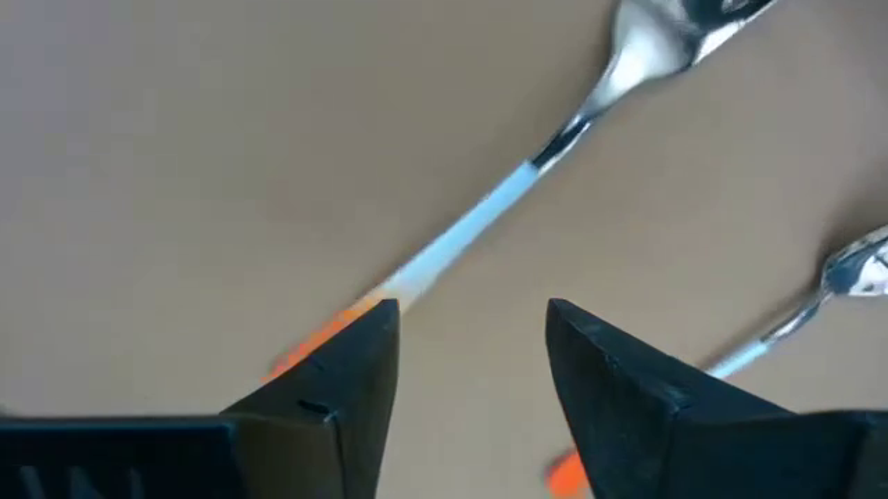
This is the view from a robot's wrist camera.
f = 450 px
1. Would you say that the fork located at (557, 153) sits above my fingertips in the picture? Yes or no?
Yes.
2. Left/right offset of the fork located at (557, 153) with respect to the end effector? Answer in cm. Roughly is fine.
Right: 2cm.
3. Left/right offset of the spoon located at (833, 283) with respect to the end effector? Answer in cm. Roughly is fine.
Right: 11cm.
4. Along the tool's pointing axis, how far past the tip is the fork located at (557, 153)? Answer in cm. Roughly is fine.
About 2cm.
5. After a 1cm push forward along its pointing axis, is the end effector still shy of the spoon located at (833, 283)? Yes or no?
Yes.
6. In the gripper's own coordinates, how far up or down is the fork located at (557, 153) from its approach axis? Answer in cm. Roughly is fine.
Up: 4cm.
